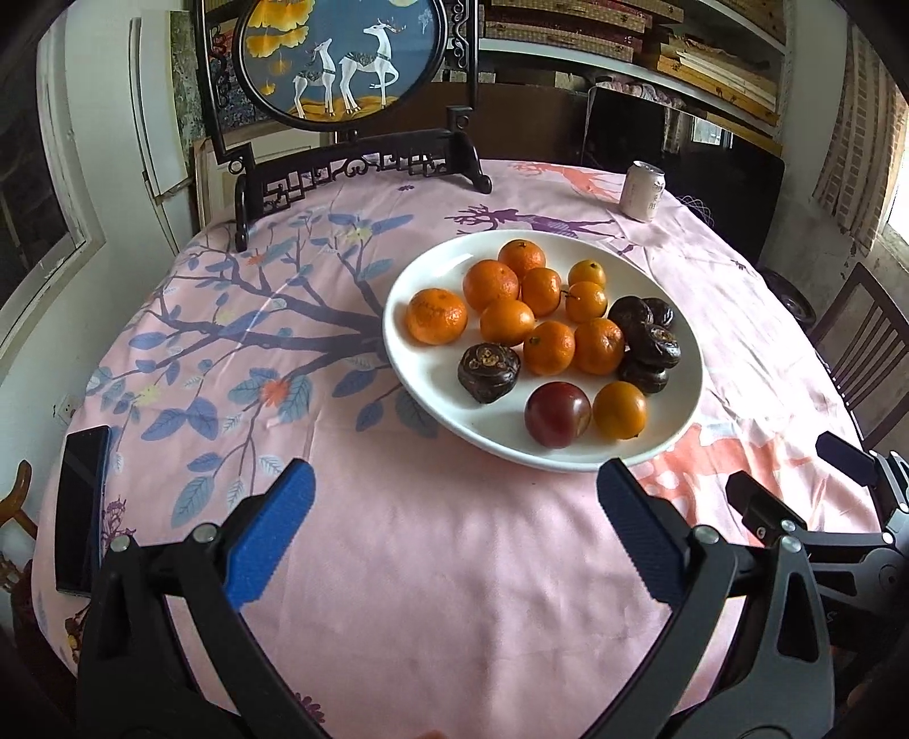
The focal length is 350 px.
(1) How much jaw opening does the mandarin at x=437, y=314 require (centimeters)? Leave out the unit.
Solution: 4.5
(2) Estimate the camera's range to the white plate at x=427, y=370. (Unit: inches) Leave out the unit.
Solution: 9.5
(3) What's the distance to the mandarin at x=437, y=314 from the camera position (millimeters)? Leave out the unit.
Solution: 241
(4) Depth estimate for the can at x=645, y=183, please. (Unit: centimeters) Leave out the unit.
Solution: 42.2
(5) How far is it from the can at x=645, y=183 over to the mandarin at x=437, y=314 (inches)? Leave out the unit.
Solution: 16.7
